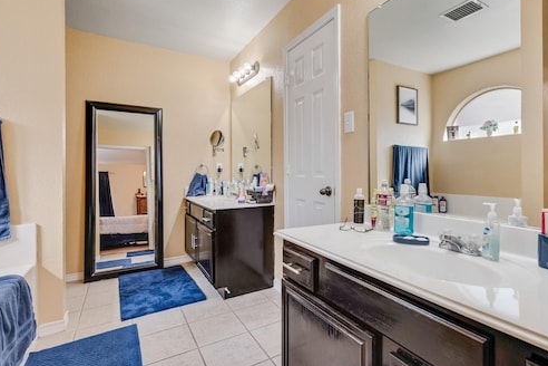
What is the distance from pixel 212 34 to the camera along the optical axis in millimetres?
3169

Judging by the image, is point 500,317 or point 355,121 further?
point 355,121

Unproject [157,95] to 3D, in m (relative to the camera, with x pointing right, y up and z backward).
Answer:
(-1.36, 1.06, -3.59)

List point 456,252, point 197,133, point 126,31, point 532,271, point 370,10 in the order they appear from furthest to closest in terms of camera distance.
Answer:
point 197,133, point 126,31, point 370,10, point 456,252, point 532,271

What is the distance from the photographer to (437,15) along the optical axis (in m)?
1.25

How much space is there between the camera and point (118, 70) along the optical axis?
3.41 metres

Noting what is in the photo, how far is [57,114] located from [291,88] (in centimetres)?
174

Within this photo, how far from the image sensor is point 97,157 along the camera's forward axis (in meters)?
3.30

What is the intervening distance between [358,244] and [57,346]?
213 cm

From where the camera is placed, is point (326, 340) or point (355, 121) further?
point (355, 121)

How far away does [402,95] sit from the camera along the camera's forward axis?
57.1 inches

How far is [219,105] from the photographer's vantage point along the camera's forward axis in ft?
13.0

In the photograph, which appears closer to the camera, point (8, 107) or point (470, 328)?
point (470, 328)

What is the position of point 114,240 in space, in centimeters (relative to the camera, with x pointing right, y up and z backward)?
(-173, -62, -345)

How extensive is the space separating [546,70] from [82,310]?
132 inches

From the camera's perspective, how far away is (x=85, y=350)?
2.03m

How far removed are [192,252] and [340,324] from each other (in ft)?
8.59

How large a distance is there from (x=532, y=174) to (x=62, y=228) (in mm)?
2833

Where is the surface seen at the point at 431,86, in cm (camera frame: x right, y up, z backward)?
(76, 47, -129)

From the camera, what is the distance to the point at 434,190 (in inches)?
51.6

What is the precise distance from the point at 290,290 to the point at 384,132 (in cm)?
98

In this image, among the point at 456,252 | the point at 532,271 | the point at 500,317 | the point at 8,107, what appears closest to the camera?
the point at 500,317

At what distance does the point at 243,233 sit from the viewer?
273 centimetres
